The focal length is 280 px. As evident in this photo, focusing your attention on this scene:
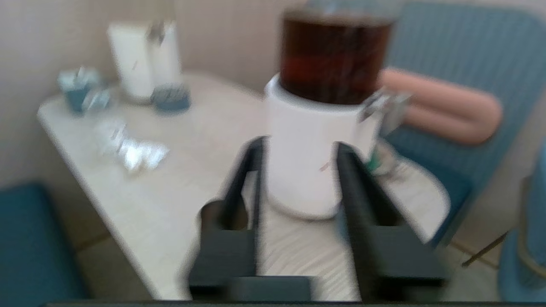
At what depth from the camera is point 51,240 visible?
851mm

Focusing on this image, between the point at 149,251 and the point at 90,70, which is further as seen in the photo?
the point at 90,70

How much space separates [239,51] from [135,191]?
1.107 m

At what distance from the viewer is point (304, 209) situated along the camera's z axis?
54.6cm

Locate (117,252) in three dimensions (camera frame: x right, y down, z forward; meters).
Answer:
(-0.742, 0.475, 1.319)

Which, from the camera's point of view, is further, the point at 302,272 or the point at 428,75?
the point at 428,75

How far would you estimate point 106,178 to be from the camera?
669mm

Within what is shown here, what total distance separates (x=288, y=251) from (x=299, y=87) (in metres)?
0.291

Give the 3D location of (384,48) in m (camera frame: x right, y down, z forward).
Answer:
(0.175, -0.164, 0.438)

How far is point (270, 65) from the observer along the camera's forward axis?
5.629ft

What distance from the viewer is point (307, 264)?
1.583 ft

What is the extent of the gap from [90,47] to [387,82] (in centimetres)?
128.9

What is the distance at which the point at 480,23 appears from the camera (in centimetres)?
108.5

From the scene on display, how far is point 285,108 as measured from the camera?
1.589ft

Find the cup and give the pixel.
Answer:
[211,213]

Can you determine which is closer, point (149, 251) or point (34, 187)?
point (149, 251)

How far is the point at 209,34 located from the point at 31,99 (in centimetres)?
77.0

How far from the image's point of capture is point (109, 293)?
45.36 inches
